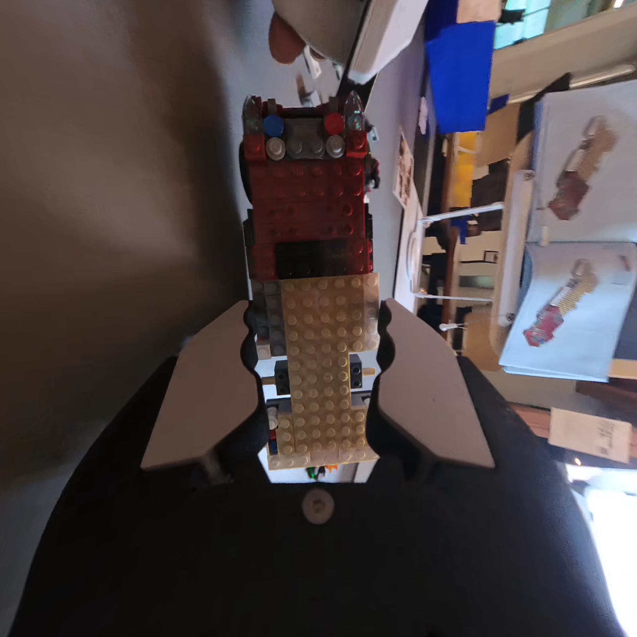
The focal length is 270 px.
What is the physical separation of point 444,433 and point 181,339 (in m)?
0.104

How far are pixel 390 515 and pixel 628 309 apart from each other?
505mm

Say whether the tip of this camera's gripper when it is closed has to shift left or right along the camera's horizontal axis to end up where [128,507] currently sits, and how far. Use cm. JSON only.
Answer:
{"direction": "left", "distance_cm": 3.7}

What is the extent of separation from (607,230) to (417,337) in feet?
1.412

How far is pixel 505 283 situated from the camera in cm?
37.8

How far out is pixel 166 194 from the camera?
0.105m

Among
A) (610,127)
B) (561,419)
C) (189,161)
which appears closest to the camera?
(189,161)

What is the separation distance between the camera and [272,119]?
4.02 inches

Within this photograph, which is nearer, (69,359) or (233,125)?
(69,359)

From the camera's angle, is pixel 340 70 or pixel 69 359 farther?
pixel 340 70

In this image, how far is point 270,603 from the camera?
39 mm

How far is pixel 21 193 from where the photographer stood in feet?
0.234

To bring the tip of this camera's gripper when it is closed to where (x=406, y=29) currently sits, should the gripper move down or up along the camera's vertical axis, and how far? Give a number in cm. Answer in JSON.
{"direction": "up", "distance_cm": 7.8}

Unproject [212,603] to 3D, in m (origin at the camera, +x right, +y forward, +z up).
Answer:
(-0.016, 0.039, -0.042)

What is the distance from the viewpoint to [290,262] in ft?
0.385

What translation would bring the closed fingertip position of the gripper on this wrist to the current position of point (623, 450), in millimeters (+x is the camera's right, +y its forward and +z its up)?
(2147, 1737, -939)

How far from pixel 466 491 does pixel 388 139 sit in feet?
1.272

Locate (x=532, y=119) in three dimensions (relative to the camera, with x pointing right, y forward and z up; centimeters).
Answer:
(121.7, 152.1, 113.0)

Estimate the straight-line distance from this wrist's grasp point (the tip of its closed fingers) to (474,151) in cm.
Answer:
227.8

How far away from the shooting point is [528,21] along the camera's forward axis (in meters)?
3.917

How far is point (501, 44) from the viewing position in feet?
12.708

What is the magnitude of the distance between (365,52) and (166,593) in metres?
0.130

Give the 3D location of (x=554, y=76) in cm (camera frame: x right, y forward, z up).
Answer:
(330.1, 373.8, 338.9)

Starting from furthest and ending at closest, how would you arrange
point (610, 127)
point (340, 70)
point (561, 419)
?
point (561, 419) > point (610, 127) > point (340, 70)

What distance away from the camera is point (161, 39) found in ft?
0.323

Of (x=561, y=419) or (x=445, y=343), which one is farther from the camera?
(x=561, y=419)

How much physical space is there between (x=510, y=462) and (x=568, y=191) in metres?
0.447
